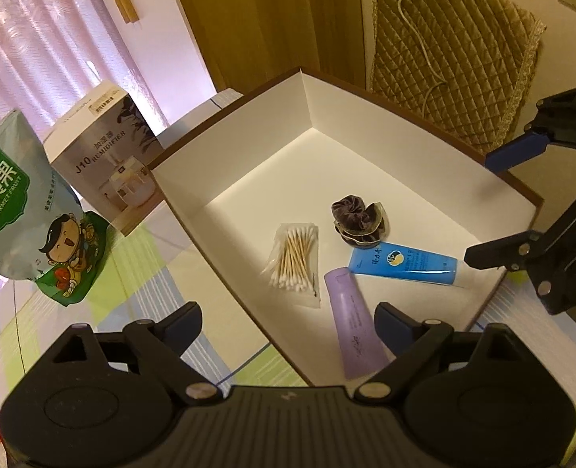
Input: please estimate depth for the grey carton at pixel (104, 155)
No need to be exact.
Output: 310 millimetres
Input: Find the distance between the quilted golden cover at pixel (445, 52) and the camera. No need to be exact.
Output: 496 millimetres
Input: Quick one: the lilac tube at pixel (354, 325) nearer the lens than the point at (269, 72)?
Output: yes
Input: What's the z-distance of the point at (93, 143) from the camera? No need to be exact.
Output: 290 millimetres
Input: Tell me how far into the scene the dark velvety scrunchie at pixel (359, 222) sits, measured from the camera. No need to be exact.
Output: 304 millimetres
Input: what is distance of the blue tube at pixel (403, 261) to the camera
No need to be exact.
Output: 289 millimetres
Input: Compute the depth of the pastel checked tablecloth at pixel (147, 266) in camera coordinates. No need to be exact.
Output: 368 millimetres
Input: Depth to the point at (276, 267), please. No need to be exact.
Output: 310 millimetres
